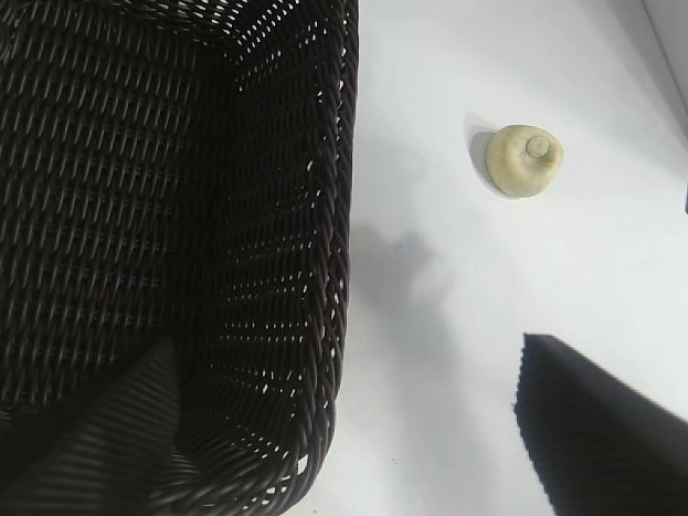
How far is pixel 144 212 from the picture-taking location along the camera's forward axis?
0.36 metres

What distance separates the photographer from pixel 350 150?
0.31 meters

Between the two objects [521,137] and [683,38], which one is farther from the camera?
[683,38]

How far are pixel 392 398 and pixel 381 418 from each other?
0.02m

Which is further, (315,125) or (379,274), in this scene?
(379,274)

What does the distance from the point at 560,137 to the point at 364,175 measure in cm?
25.2

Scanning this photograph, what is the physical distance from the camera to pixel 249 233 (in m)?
0.35

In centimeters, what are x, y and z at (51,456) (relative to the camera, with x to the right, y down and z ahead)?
(-3.7, 2.5, 7.4)

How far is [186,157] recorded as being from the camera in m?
0.38

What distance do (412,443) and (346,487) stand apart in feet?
0.20

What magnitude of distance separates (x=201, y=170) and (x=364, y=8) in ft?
0.75

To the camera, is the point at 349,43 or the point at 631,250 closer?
the point at 349,43

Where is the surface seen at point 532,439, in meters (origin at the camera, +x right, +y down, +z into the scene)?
(0.039, 0.038, 0.120)

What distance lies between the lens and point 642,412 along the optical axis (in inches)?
3.55

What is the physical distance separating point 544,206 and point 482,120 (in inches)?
4.02

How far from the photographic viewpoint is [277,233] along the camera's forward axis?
32.5 cm

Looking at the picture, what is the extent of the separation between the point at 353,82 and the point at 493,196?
0.23 metres

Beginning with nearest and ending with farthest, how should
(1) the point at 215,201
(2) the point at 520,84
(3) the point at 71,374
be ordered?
(3) the point at 71,374 → (1) the point at 215,201 → (2) the point at 520,84

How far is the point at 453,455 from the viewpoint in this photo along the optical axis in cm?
42.8

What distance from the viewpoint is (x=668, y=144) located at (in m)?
0.69

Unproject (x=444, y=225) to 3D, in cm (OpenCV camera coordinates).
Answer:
(8.5, -2.7, 47.9)

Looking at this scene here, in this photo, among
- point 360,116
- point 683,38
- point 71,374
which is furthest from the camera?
point 683,38

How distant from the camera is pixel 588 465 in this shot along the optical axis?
0.324ft
